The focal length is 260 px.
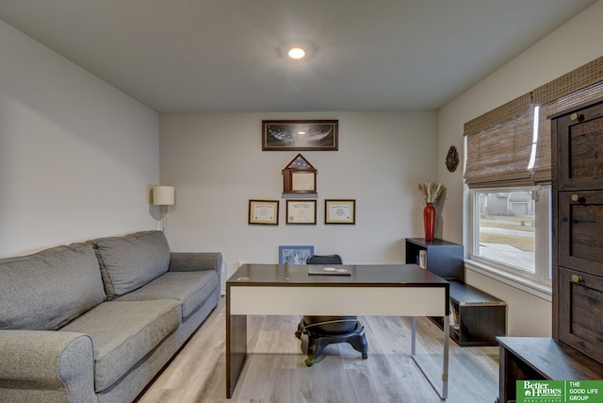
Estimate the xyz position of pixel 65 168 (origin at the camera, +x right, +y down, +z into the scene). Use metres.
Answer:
(-2.05, -0.29, 2.29)

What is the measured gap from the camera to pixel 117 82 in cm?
273

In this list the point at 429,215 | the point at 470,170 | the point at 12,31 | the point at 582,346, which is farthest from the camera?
the point at 429,215

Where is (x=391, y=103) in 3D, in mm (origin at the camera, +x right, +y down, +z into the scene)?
(1121, -1220, 3283)

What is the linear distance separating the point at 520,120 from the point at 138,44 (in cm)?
315

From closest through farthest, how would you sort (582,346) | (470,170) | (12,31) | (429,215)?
1. (582,346)
2. (12,31)
3. (470,170)
4. (429,215)

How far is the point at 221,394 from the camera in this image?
71.2 inches

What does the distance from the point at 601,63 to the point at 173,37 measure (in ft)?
9.18

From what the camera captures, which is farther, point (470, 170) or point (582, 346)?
point (470, 170)

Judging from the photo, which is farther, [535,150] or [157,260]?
[157,260]

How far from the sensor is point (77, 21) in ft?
5.90

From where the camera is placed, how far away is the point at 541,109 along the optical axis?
201 cm

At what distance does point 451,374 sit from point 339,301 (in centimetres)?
115

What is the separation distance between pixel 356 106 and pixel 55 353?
3.42m

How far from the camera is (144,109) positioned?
11.0ft

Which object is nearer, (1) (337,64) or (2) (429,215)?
(1) (337,64)

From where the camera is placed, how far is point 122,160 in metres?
2.98

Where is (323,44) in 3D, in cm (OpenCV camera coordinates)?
(17, -121, 204)

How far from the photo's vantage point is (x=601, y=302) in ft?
3.87

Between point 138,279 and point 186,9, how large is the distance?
2.23 metres

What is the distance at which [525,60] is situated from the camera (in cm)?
215

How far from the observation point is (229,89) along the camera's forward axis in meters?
2.86

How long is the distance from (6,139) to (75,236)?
913 millimetres
